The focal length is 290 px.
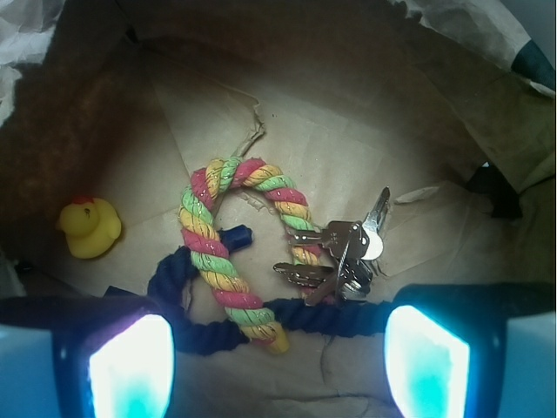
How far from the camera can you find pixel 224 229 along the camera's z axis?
0.572 ft

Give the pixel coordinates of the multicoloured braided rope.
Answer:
(205, 243)

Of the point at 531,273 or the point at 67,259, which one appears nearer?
the point at 531,273

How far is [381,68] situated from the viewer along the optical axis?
0.158 metres

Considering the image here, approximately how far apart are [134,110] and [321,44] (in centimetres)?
11.7

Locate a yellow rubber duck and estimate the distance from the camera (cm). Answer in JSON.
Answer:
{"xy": [90, 226], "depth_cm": 14.7}

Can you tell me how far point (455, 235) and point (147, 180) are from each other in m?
0.196

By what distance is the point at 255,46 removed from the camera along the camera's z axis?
0.547 feet

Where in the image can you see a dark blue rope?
(296,316)

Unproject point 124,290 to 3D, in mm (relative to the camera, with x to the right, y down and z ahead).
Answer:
(-82, 45, 164)

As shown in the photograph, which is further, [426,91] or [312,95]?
[312,95]

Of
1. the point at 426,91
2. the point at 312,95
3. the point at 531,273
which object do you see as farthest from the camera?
the point at 312,95

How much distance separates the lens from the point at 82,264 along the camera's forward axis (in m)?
0.164

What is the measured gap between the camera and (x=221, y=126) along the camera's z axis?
0.577 feet

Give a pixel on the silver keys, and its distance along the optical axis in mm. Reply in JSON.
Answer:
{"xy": [344, 254], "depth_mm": 163}

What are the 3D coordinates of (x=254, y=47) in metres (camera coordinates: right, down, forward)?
(-0.006, -0.098, 0.167)

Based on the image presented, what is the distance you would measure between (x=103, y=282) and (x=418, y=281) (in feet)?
0.634

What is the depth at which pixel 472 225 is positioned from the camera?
17.4 cm

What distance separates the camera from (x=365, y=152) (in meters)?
0.183

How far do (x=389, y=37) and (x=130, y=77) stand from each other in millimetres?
149

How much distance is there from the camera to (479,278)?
0.168m
